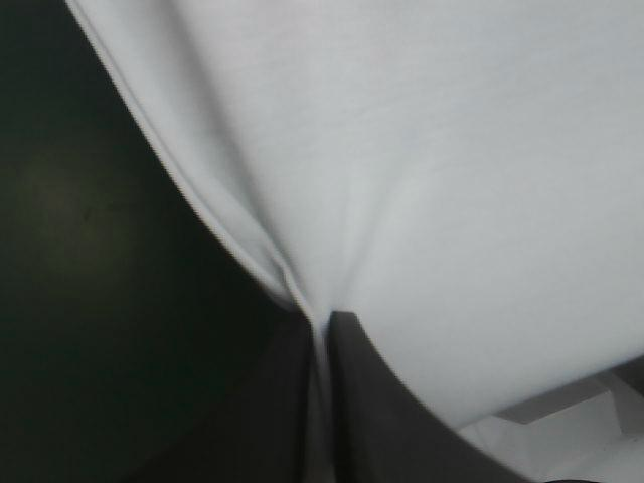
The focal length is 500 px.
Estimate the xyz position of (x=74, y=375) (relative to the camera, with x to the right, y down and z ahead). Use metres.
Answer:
(-0.085, 0.056, 0.176)

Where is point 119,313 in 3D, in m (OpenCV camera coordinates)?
(-0.068, 0.033, 0.172)

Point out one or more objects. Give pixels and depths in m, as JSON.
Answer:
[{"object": "teal-green cover", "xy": [82, 253], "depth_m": 0.165}]

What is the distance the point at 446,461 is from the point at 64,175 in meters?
0.143

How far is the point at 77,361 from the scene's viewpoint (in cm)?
17.5

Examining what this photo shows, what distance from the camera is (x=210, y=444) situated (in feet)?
0.219

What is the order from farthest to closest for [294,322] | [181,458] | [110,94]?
[110,94]
[294,322]
[181,458]

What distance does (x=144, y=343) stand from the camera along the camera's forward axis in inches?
6.91

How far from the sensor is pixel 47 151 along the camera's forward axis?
156 mm

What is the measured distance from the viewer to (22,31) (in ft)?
0.484

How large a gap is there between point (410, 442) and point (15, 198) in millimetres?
146

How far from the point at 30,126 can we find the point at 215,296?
0.079 m

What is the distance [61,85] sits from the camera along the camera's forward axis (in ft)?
0.499

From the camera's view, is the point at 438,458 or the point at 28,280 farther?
the point at 28,280

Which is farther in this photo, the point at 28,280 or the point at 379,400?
the point at 28,280

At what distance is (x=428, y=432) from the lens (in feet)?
0.230

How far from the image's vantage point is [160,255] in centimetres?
16.8

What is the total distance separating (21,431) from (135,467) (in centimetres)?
4.2
